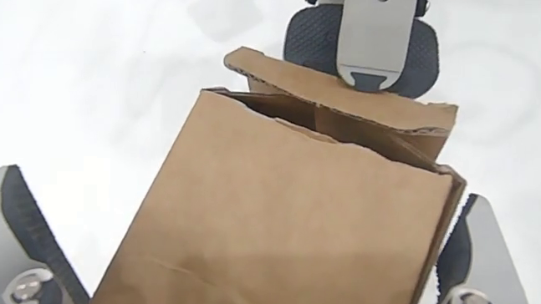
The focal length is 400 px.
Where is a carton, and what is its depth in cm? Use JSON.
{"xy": [271, 267], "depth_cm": 10.8}
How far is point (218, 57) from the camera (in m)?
0.244
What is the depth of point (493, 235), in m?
0.106
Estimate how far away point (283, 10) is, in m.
0.253
